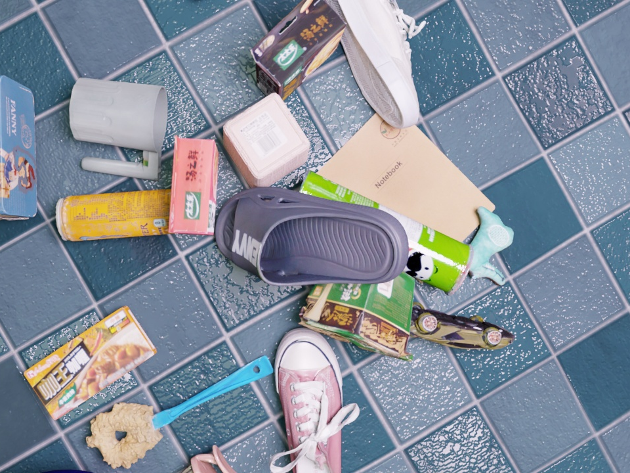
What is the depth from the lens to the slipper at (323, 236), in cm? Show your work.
Edges: (215, 223), (406, 264)
True span across the view ≈ 22.8 cm
Span in the image = √((406 - 215)² + (264 - 223)²) = 195 px
Focal length ≈ 600 px
Distance from the camera = focal length × true span / span in the image = 600 × 22.8 / 195 = 70.2 cm
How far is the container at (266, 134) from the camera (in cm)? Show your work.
Edges: (245, 109), (287, 175)
True span across the view ≈ 9.7 cm
Span in the image = √((287 - 245)² + (175 - 109)²) = 78 px
Distance from the camera = focal length × true span / span in the image = 600 × 9.7 / 78 = 74.6 cm
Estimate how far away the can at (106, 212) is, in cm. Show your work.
Edges: (55, 219), (169, 211)
True span across the view ≈ 14.6 cm
Span in the image = √((169 - 55)² + (219 - 211)²) = 114 px
Distance from the camera = focal length × true span / span in the image = 600 × 14.6 / 114 = 76.8 cm
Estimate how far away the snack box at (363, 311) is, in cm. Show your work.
Edges: (299, 315), (411, 315)
True span across the view ≈ 14.0 cm
Span in the image = 411 - 299 = 112 px
Distance from the camera = focal length × true span / span in the image = 600 × 14.0 / 112 = 75.0 cm
